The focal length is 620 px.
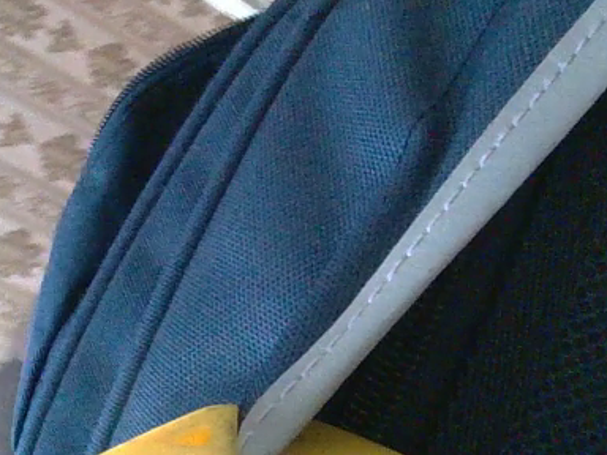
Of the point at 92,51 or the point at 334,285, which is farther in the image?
the point at 92,51

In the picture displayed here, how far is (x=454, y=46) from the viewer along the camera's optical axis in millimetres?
103

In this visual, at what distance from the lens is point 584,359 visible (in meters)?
0.114

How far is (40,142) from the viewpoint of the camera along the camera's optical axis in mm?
777

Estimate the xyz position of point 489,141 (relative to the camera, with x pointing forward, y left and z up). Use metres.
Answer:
(0.087, -0.025, 0.012)

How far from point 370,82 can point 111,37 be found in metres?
0.792

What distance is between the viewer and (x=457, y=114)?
9.7cm

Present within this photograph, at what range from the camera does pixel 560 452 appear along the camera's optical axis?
112mm

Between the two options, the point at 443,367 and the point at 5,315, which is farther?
the point at 5,315

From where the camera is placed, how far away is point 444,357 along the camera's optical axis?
0.374 ft

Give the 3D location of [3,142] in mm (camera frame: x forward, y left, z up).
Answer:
(754, 387, 109)

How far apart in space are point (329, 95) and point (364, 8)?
0.056ft

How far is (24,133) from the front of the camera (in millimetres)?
765

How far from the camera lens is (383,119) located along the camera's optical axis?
0.101 meters

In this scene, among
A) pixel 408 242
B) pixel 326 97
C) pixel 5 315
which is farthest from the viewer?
pixel 5 315

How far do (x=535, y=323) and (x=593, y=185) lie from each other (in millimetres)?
26

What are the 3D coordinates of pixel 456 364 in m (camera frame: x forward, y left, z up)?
(0.115, -0.027, -0.024)

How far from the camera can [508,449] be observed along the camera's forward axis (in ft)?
0.374

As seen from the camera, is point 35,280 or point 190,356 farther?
point 35,280

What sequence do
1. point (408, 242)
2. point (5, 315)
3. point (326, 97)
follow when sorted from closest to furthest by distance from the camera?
point (408, 242) < point (326, 97) < point (5, 315)

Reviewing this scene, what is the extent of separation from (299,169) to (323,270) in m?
0.020

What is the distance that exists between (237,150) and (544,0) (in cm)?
5.5

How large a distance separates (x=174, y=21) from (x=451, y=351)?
2.714ft
